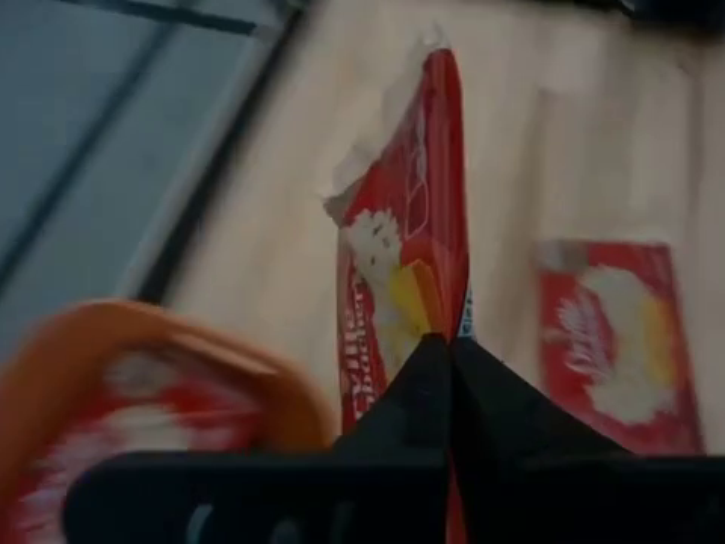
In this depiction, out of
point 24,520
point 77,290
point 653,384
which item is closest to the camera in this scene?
point 24,520

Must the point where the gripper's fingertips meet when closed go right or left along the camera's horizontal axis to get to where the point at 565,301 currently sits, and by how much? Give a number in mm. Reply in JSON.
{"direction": "right", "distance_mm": 132}

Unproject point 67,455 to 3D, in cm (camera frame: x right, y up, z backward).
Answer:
(-15.4, -9.7, -26.9)

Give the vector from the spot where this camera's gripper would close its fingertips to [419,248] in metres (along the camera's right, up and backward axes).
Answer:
(-0.007, 0.026, -0.010)

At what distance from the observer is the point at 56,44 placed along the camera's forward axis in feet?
6.026

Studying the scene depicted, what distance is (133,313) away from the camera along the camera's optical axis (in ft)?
0.902

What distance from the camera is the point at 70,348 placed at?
0.939 ft

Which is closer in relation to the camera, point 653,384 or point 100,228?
point 653,384

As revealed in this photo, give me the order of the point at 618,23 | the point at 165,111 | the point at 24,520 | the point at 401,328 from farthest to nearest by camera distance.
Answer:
1. the point at 165,111
2. the point at 618,23
3. the point at 24,520
4. the point at 401,328

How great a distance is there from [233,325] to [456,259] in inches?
11.86

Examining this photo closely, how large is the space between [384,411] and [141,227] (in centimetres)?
155.3

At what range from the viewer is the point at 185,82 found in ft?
5.565

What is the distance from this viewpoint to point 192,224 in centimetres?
41.8

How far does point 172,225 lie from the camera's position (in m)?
0.409

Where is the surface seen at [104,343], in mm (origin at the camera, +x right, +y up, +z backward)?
(-149, -42, -297)

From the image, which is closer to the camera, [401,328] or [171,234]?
[401,328]

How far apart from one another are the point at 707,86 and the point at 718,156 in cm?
7.8

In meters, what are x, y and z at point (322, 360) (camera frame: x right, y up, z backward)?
(-0.028, -0.065, -0.363)

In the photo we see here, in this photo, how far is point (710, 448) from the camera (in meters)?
0.305

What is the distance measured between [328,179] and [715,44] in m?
0.392

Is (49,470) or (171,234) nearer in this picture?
(49,470)

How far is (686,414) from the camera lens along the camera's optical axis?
31.0 cm

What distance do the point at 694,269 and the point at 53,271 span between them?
1569 mm

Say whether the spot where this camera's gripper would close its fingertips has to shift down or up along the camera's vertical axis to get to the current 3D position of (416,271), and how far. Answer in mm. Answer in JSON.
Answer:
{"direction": "up", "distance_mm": 20}

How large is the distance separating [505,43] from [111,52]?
175.5cm

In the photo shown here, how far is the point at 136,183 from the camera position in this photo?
1.544 metres

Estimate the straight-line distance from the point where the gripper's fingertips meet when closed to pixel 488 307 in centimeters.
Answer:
26.8
